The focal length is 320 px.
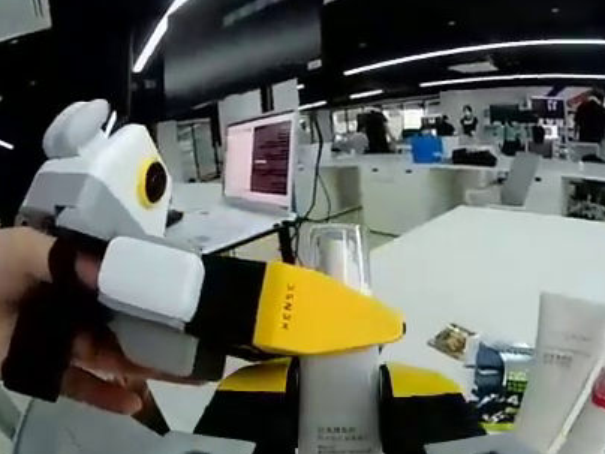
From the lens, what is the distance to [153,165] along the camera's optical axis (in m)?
0.154

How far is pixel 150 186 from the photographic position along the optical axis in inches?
5.99

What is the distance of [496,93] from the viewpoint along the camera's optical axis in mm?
4472

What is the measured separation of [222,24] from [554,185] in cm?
225.9

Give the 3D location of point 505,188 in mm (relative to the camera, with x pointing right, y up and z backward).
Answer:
(1425, 279, -1900)

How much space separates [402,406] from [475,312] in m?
0.471

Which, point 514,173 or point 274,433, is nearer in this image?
point 274,433

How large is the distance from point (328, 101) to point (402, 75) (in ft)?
4.750

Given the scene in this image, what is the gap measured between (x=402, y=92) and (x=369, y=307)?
597.7 cm

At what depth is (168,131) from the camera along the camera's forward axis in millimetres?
5284

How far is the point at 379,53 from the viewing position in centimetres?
465.6

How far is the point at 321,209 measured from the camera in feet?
13.265

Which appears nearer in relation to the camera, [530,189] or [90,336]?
[90,336]

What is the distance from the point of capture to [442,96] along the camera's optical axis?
5.024 meters

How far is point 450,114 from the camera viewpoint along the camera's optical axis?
197.95 inches

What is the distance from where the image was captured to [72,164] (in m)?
0.118

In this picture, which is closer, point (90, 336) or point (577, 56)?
point (90, 336)

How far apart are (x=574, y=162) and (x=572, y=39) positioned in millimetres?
2281

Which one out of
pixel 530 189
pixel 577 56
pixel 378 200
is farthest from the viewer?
pixel 577 56

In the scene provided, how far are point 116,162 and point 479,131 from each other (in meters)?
5.755

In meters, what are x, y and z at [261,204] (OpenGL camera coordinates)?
(-0.103, 0.056, -0.788)

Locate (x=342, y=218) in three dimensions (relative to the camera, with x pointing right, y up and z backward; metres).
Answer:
(0.500, 0.114, -3.991)

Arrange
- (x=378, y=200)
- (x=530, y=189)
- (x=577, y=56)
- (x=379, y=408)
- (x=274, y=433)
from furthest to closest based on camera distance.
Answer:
(x=577, y=56) > (x=378, y=200) > (x=530, y=189) > (x=379, y=408) > (x=274, y=433)
